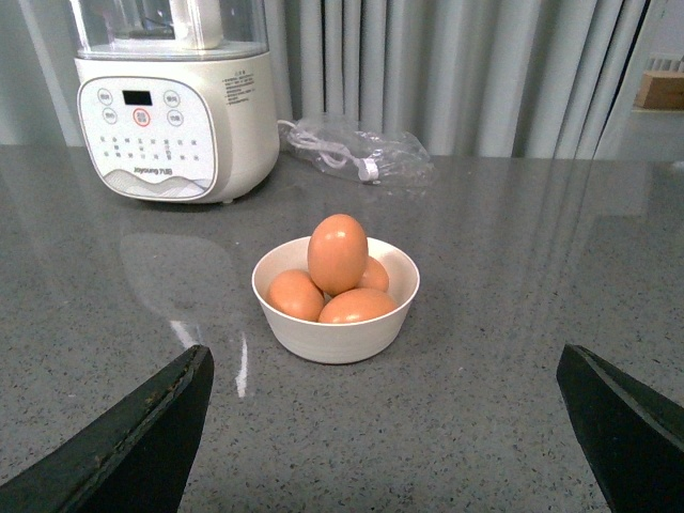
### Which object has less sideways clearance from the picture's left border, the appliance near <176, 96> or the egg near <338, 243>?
The appliance

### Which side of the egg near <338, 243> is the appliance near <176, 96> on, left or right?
Left

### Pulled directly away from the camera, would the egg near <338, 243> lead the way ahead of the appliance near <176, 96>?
No

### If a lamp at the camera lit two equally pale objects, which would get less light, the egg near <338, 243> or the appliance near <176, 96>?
The appliance

